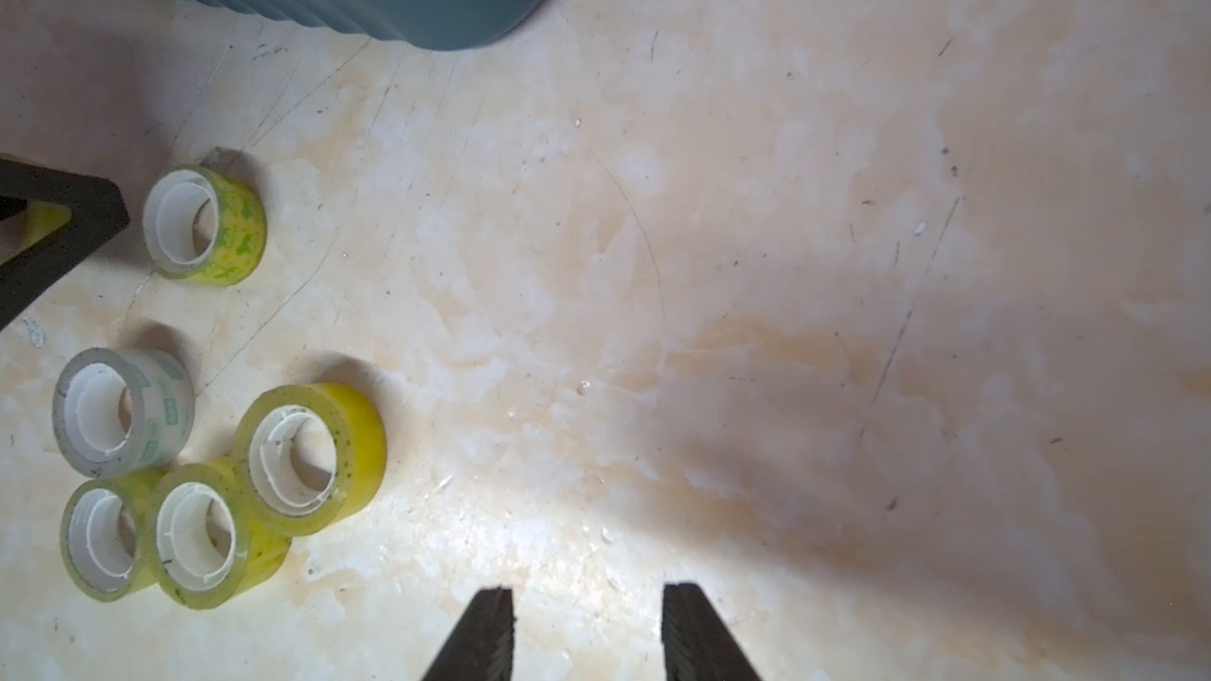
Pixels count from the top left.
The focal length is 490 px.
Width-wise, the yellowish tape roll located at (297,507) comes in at five centimetres.
